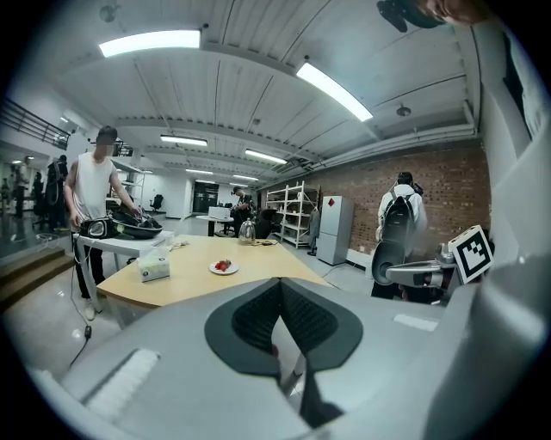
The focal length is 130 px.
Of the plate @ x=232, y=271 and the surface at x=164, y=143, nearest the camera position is the plate @ x=232, y=271.
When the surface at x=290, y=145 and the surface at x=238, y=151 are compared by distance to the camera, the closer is the surface at x=290, y=145.
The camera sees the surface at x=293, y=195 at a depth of 4.98 m.
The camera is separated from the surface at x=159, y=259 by 0.42 m.
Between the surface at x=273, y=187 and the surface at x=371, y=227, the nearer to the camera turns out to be the surface at x=371, y=227.
